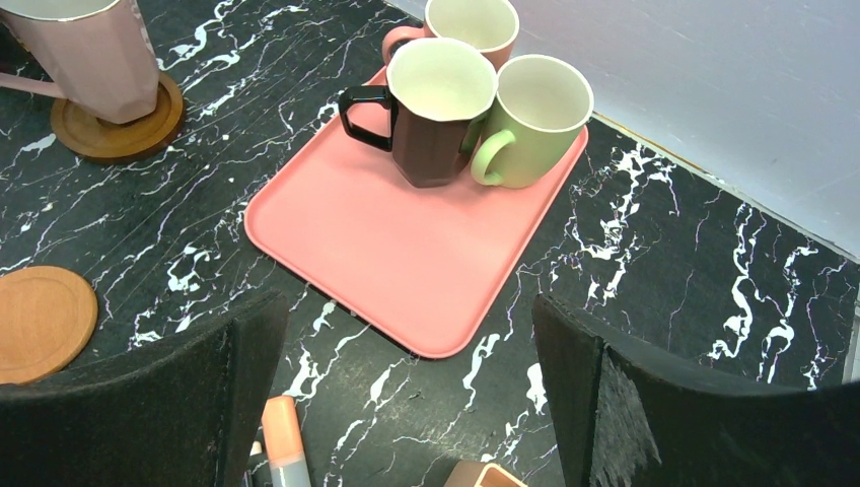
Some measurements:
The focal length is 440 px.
**Question:** What's the sideways direction that gets the gripper clear of the pink cup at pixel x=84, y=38?
**Answer:** right

**Question:** What sideways direction in this view does the brown coaster at pixel x=109, y=142 need to be moved for it to be in line with the gripper?
**Answer:** right

**Question:** For the pink cup to reach the brown coaster at pixel x=109, y=142, which vertical direction in the image does it need to move?
**Answer:** down

